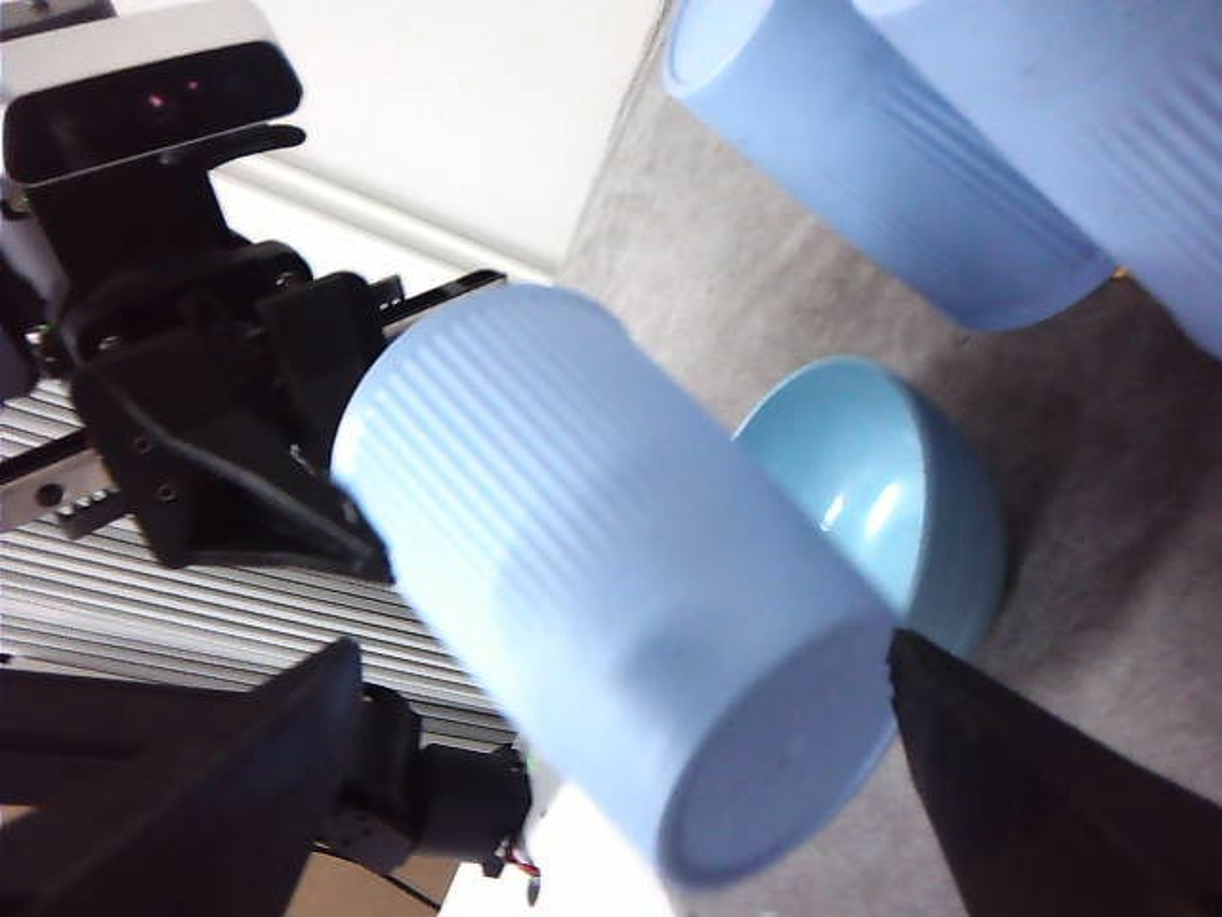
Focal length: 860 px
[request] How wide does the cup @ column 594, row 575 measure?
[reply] ~2.6 inches
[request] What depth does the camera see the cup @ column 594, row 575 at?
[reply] ~5.7 inches
